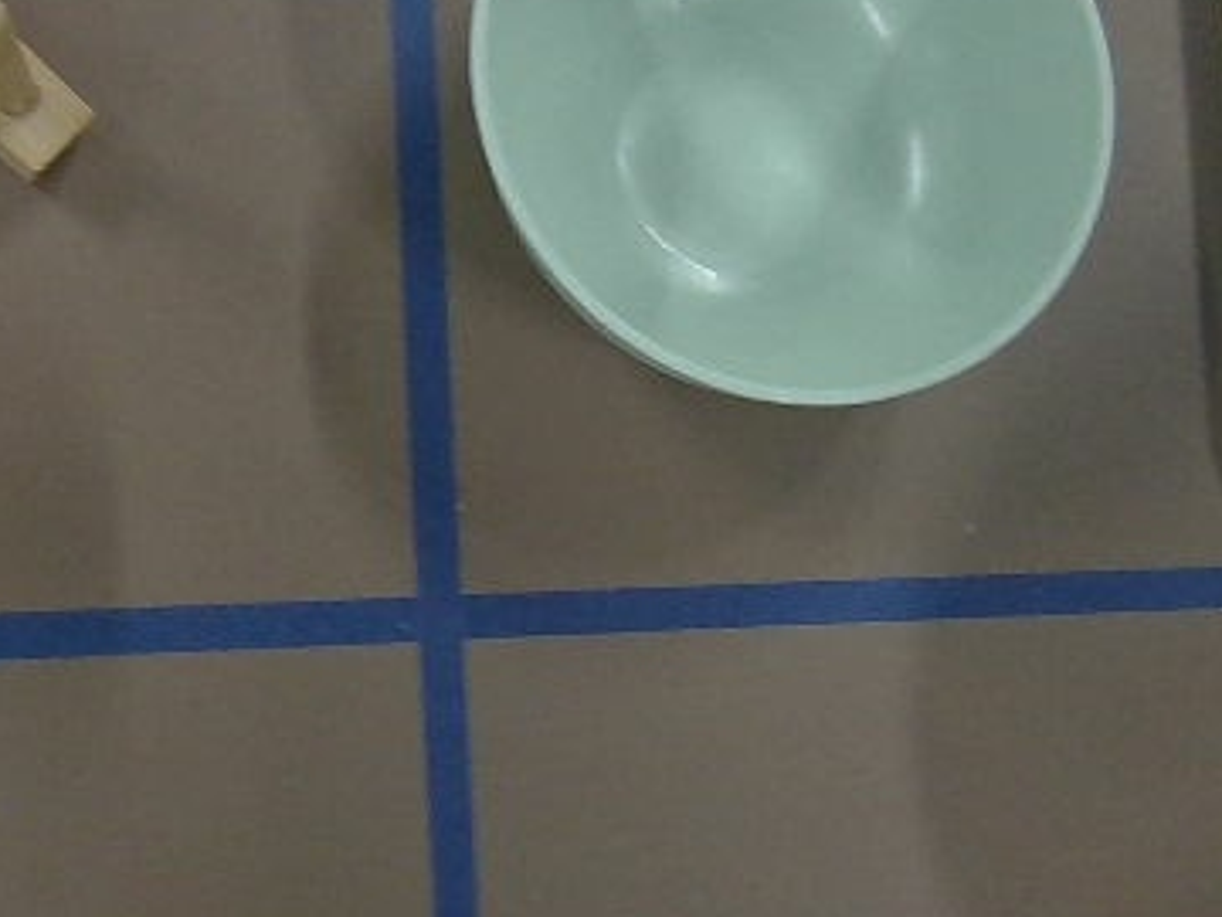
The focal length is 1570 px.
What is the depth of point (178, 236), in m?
0.35
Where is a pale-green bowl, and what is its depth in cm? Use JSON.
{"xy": [792, 83], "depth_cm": 35.8}
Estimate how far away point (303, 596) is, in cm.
34.7
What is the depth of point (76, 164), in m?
0.35
